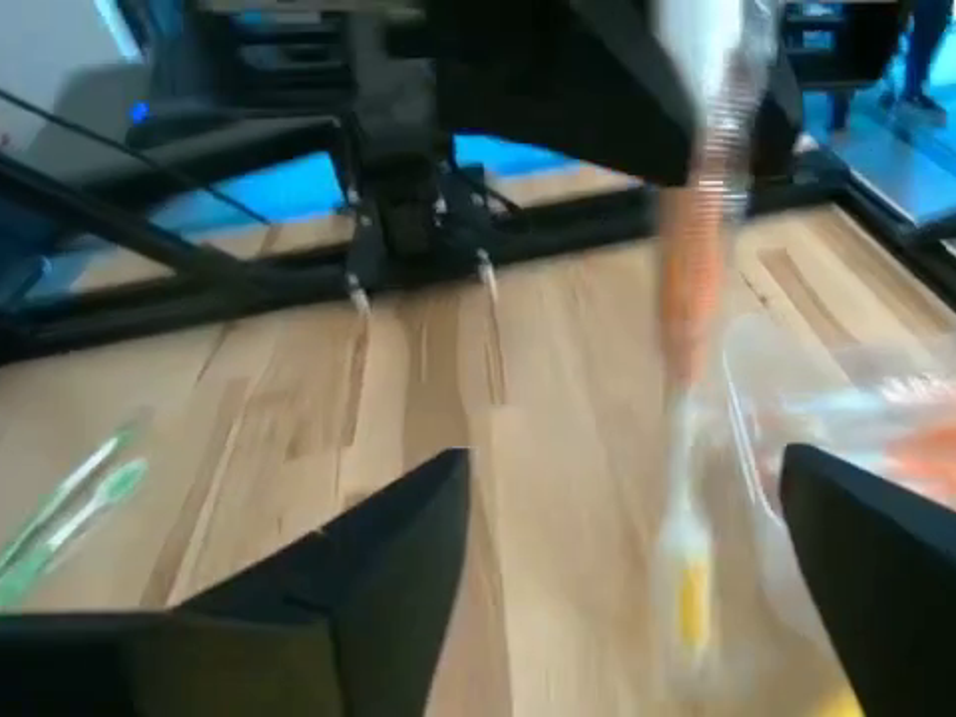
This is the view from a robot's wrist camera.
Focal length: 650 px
The distance separating the toothbrush at <118, 484> from the fingertips is 16.7 in.
